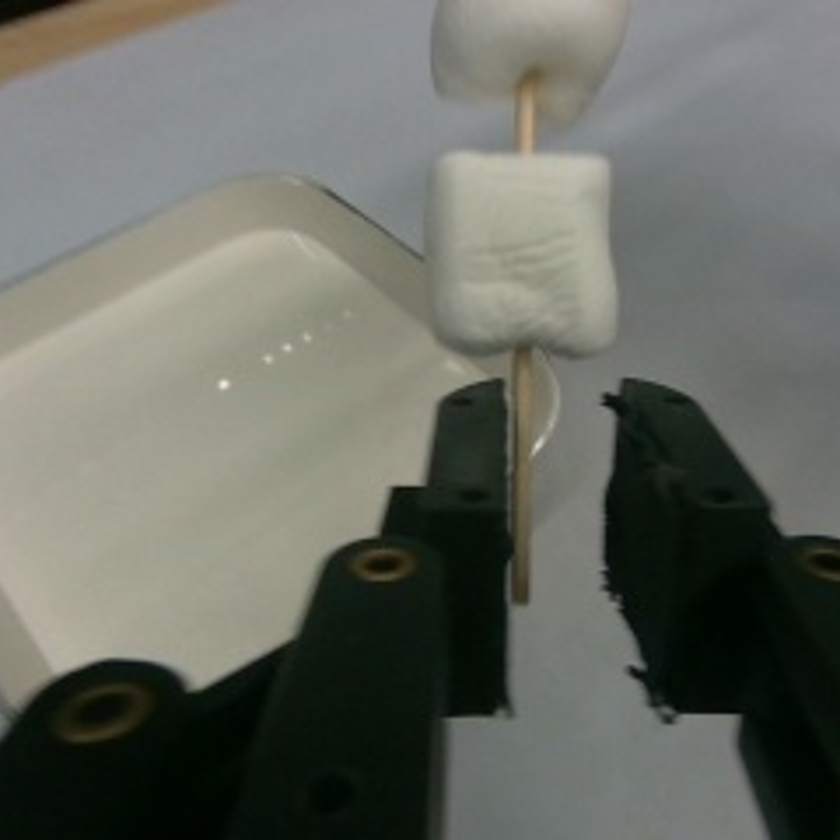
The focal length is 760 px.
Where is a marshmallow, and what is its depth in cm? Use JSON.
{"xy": [502, 40], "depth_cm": 10.3}
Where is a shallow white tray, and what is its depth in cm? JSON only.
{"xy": [148, 428], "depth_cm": 21.7}
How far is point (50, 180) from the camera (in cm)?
29.0
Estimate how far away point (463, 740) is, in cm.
16.8
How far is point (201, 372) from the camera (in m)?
0.230
